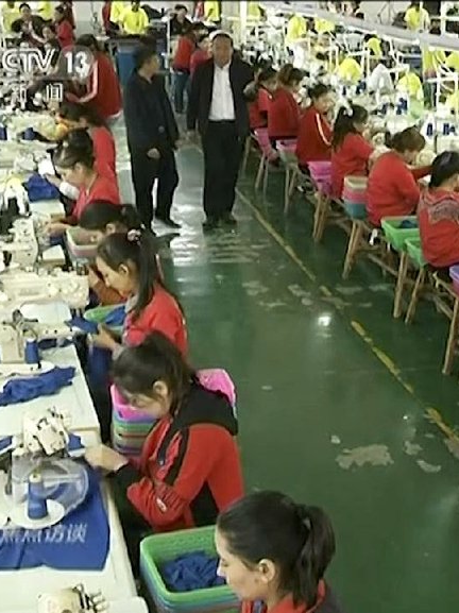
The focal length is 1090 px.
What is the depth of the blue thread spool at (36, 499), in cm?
288.9
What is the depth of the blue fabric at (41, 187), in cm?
664.5
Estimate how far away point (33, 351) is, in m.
3.785
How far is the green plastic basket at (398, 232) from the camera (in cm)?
670.7
